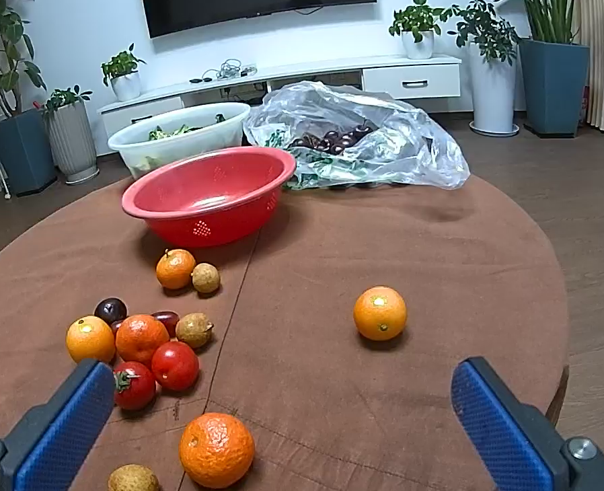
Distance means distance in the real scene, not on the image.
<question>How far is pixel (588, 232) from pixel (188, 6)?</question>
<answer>approx. 2378 millimetres</answer>
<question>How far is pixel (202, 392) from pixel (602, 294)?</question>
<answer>approx. 1123 millimetres</answer>
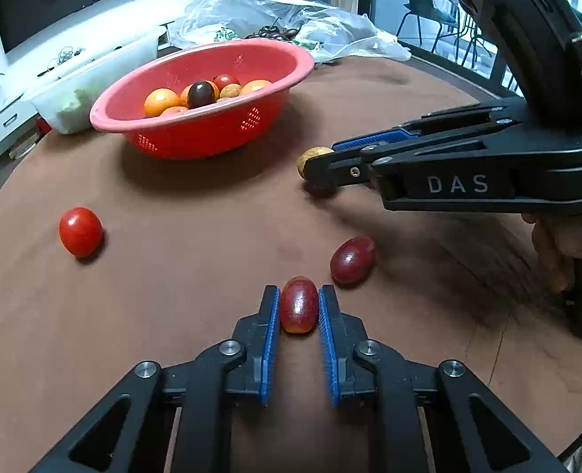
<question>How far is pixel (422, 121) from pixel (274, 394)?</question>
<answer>approx. 166 millimetres</answer>
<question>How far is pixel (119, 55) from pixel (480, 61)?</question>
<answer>approx. 2955 millimetres</answer>
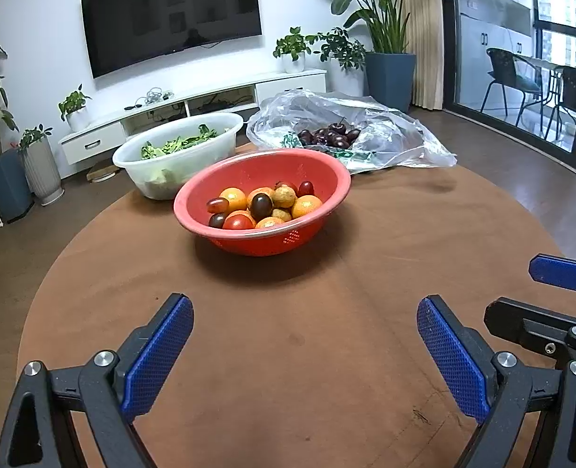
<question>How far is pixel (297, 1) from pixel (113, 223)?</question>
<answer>approx. 2326 millimetres</answer>
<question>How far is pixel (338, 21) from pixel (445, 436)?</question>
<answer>approx. 2669 millimetres</answer>
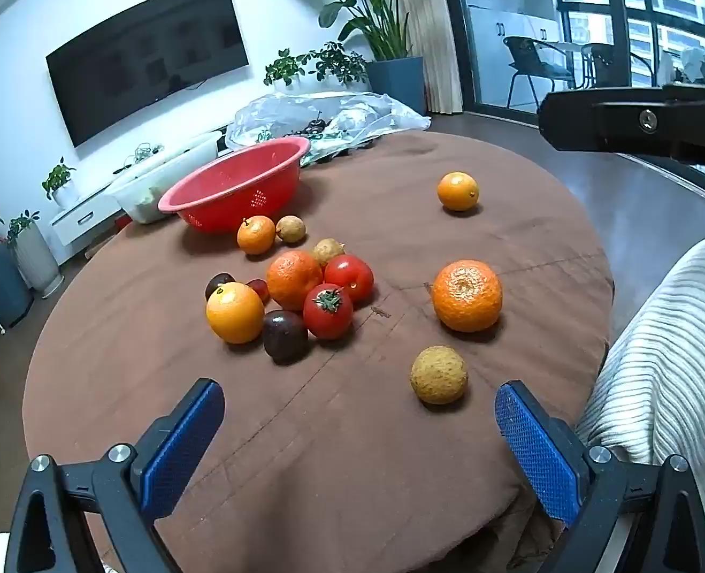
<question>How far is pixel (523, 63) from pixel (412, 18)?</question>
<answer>approx. 979 millimetres</answer>
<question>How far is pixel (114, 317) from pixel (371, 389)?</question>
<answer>approx. 285 millimetres</answer>
